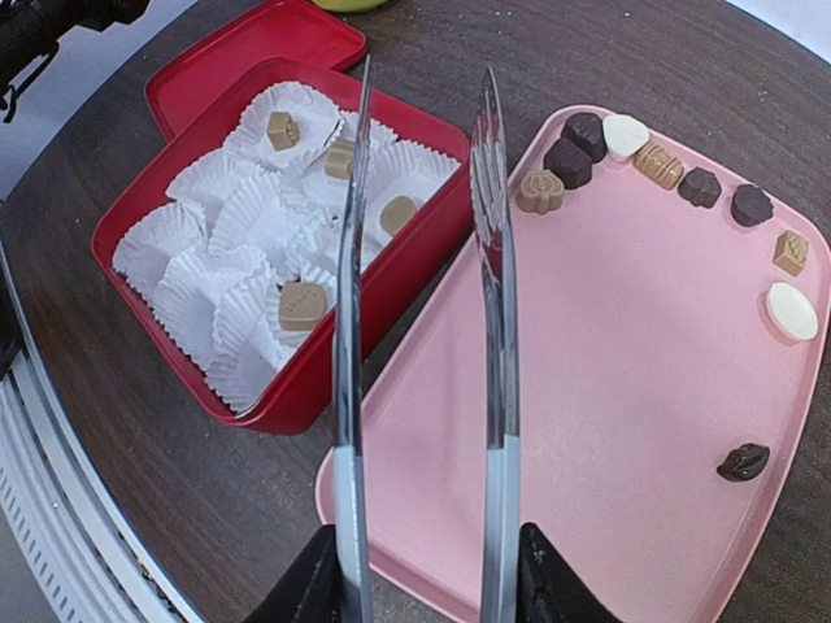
> To tow the white paper cup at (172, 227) toward the nearer side edge of the picture, do you pull it right?
No
> If I widen the canvas only on the side opposite where the white paper cup lies relative to the gripper, do I extend the left or right edge?
Right
> From the camera's view, to sweep the red lid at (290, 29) away from the gripper, do you sweep to the right?
No
